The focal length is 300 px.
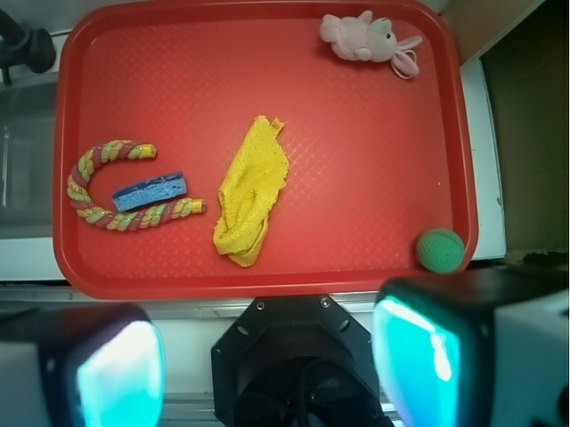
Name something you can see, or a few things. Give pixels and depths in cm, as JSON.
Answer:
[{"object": "red tray", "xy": [374, 178], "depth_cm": 29.6}, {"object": "pink bunny", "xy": [362, 38], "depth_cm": 27.8}]

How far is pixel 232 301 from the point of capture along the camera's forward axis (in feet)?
0.963

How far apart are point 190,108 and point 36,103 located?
0.184m

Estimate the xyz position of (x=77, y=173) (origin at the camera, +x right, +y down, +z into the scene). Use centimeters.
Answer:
(-19.2, -4.4, 28.4)

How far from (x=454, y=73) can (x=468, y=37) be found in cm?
3.8

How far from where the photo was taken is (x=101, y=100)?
0.979ft

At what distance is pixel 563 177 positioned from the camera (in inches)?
9.30

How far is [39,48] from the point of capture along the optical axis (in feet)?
0.950

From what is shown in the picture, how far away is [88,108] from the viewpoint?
298mm

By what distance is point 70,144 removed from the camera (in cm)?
28.8

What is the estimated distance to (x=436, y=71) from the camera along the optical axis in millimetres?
305

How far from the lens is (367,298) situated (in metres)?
0.288

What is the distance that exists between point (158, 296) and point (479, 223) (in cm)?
33.8

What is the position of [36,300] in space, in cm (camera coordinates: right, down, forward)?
(-25.3, 8.9, 29.7)

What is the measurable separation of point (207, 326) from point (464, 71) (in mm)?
398
